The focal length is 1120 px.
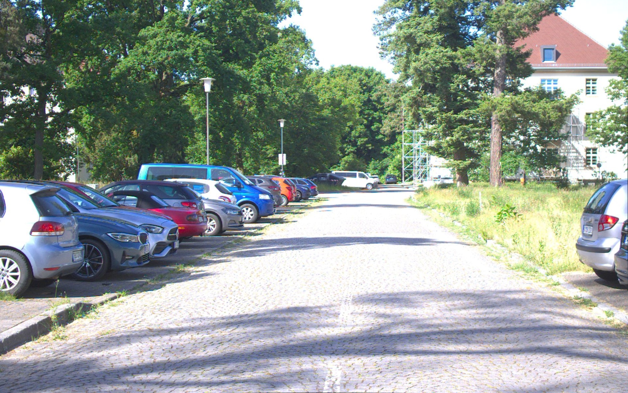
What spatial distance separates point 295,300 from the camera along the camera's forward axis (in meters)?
14.0

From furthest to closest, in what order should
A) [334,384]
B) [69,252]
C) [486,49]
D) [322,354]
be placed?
[486,49]
[69,252]
[322,354]
[334,384]

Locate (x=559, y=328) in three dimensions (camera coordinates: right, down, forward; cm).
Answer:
(255, 139, 1153)

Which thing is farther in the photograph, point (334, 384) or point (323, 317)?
point (323, 317)

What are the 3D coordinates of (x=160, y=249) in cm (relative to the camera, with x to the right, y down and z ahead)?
(-260, 97, 1927)

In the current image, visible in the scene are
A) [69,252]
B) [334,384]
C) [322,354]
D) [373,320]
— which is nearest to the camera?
[334,384]

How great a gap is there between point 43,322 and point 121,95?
222 ft

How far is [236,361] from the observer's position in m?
9.50

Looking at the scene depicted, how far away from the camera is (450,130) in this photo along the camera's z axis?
78096mm

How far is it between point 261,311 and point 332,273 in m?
4.89

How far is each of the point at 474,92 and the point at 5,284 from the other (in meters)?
66.5

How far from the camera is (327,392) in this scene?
8.02 m

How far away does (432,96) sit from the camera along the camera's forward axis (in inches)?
3112

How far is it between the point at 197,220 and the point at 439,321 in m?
12.9

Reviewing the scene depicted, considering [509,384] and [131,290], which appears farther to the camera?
[131,290]

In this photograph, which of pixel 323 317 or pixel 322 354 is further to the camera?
pixel 323 317

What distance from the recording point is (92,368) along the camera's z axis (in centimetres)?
931

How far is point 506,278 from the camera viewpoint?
56.1 ft

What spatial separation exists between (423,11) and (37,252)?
66830mm

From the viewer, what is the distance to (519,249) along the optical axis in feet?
74.7

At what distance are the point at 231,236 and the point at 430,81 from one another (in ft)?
166

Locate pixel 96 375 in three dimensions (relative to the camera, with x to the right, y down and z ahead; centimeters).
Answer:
(-172, 145, 897)

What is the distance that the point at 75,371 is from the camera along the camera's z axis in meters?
9.28
